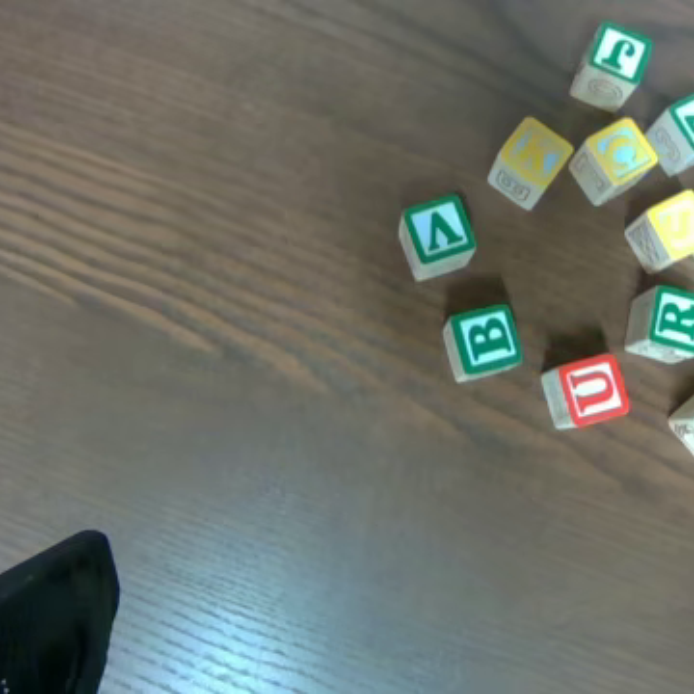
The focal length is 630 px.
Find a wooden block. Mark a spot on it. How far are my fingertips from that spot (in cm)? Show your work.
Where the fingertips would meet: pixel (407, 569), depth ≈ 9.5 cm
Wooden block: pixel (534, 153), depth ≈ 32.0 cm
Forward = object depth − fingertip depth = 32.0 − 9.5 = 22.5 cm
Right of the fingertips ≈ 6.3 cm
Down from the fingertips ≈ -13.3 cm
Total distance = √(forward² + right² + down²) = √(22.5² + 6.3² + (-13.3)²) = 26.9 cm
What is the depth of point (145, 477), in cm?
30.8
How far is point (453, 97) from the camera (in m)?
0.355
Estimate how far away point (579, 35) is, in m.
0.368
